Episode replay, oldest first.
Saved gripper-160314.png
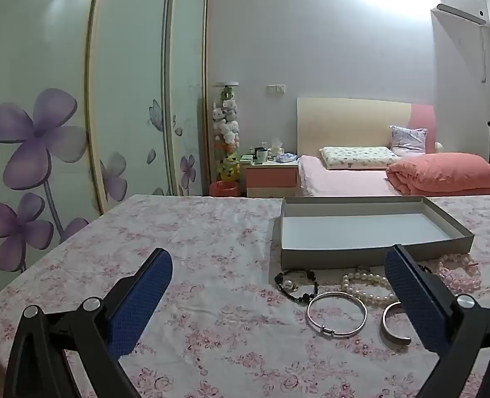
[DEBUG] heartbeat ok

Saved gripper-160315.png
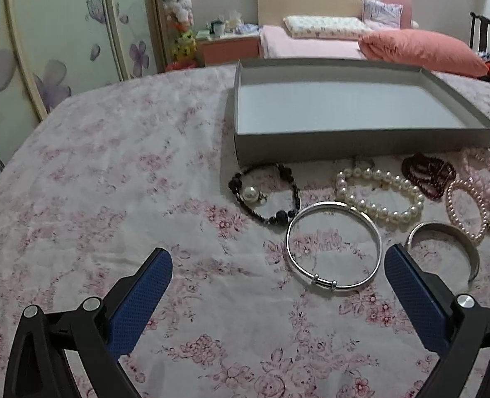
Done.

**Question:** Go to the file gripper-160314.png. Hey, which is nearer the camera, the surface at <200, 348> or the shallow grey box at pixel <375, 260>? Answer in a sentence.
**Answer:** Looking at the surface at <200, 348> and the shallow grey box at pixel <375, 260>, what sits nearer the lens is the surface at <200, 348>.

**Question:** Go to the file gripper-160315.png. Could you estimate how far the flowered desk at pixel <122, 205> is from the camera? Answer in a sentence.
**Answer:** The picture puts the flowered desk at pixel <122, 205> at a depth of 0.22 metres.

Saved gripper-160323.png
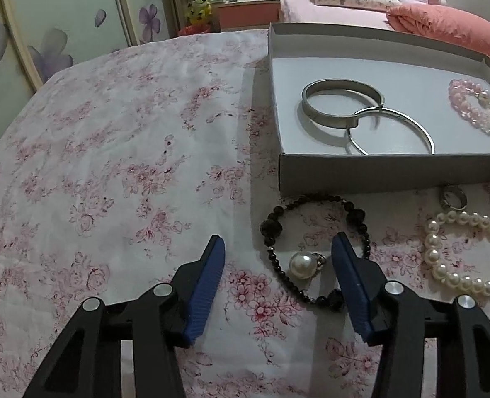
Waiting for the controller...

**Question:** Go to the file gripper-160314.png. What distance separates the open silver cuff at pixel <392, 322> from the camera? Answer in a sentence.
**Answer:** Measured from the camera, the open silver cuff at pixel <392, 322> is 0.23 metres away.

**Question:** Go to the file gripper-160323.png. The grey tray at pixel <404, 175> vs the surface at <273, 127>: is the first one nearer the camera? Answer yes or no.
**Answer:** yes

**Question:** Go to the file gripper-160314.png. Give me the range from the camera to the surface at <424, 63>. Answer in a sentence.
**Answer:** The camera sees the surface at <424, 63> at a depth of 1.93 metres.

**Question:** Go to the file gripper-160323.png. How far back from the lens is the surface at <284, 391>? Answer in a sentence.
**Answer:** In camera coordinates, the surface at <284, 391> has a depth of 0.09 metres.

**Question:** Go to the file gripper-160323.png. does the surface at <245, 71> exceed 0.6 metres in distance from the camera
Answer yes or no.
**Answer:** no

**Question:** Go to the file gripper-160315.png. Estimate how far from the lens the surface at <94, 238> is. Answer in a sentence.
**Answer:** The camera is separated from the surface at <94, 238> by 0.19 metres.

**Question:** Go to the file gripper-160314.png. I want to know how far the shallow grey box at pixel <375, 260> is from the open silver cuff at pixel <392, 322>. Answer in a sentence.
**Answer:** Going straight from the shallow grey box at pixel <375, 260> to the open silver cuff at pixel <392, 322> covers 0.11 metres.

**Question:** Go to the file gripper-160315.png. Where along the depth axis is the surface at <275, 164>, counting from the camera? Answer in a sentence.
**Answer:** The surface at <275, 164> appears at a camera distance of 0.23 metres.

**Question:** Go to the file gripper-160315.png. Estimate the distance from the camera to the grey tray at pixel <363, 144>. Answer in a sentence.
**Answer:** The grey tray at pixel <363, 144> lies at roughly 0.21 metres from the camera.

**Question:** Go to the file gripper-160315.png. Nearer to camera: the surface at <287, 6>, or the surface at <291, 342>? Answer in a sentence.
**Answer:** Of the surface at <287, 6> and the surface at <291, 342>, nearest the camera position is the surface at <291, 342>.

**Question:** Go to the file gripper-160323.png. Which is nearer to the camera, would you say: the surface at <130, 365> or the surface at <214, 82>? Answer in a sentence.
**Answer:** Comparing the surface at <130, 365> with the surface at <214, 82>, the nearer to the camera is the surface at <130, 365>.

